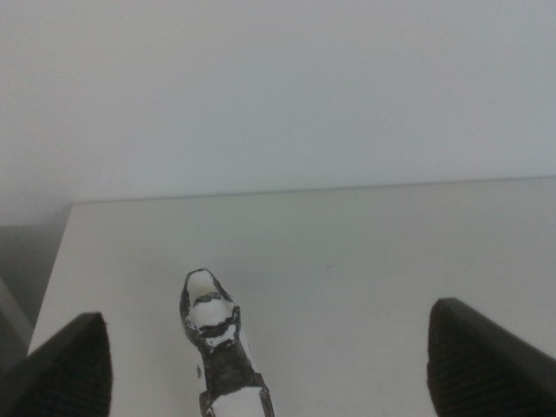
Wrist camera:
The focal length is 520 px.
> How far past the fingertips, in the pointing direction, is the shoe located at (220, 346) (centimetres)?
roughly 25.2 cm
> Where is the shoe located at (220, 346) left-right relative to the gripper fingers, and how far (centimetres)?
3.2 cm to the left
